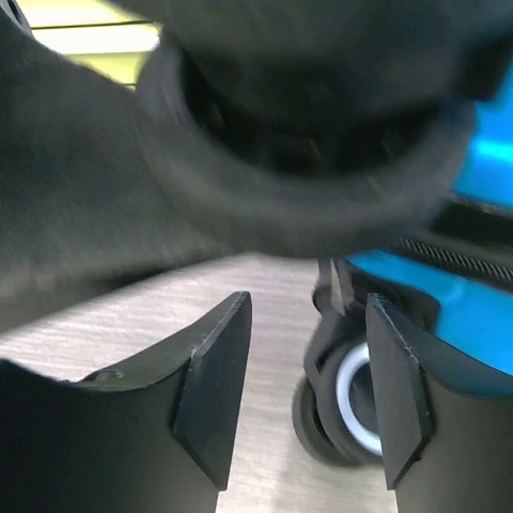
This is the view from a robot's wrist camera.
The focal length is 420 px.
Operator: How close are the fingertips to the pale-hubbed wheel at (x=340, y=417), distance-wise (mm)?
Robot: Approx. 58 mm
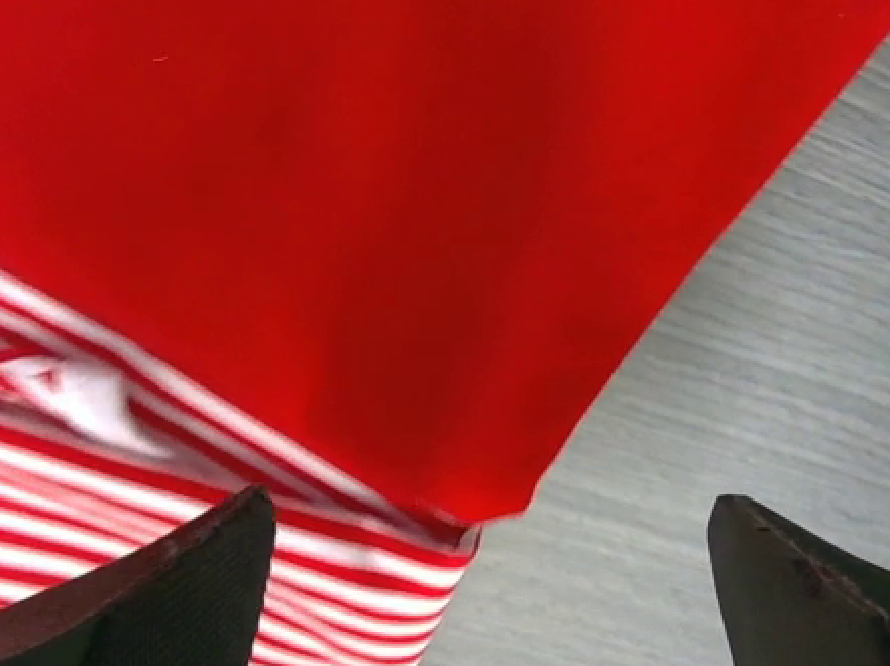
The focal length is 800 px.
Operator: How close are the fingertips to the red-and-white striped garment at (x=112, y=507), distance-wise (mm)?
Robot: Approx. 93 mm
